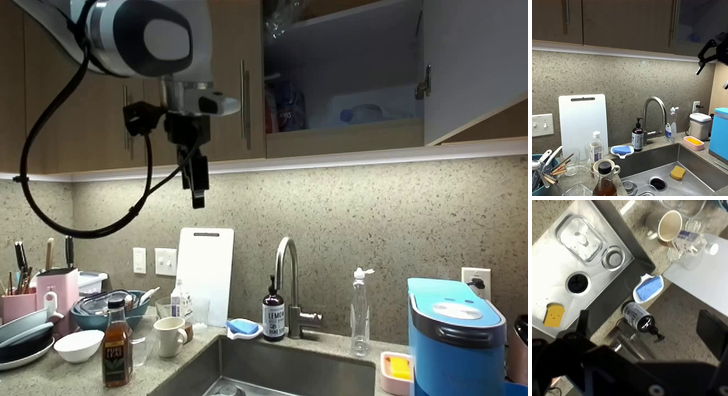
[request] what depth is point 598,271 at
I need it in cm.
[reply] 85.5
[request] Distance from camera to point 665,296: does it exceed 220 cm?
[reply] nope
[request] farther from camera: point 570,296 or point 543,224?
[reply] point 570,296
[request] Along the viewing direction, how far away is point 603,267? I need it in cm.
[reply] 85.9
